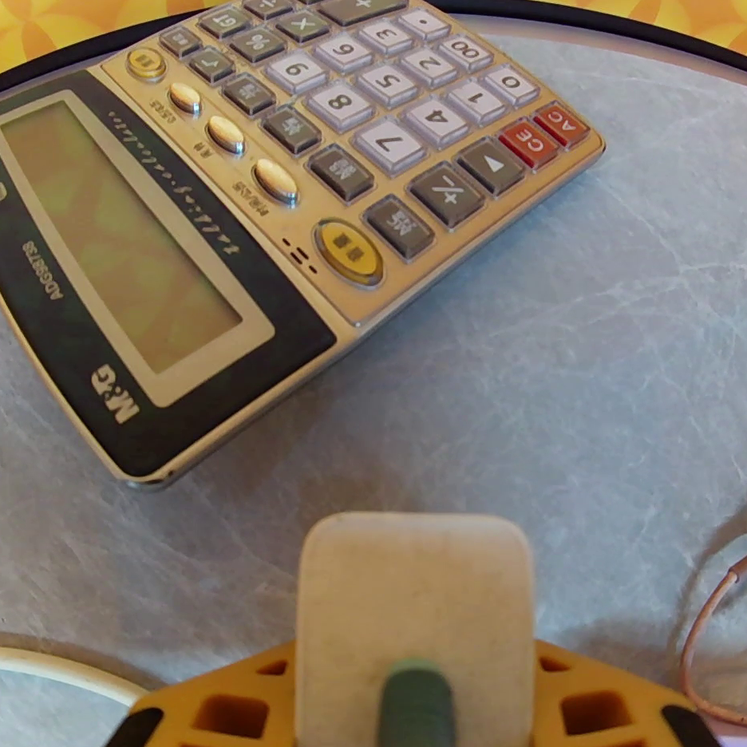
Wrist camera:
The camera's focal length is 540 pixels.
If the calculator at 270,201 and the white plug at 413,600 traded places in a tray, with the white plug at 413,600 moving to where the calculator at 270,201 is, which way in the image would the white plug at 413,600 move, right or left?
left
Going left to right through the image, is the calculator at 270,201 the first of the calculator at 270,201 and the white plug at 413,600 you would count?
yes
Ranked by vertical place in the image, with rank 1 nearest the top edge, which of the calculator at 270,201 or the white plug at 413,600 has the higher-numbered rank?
the white plug
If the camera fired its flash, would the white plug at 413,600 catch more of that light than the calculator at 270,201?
yes
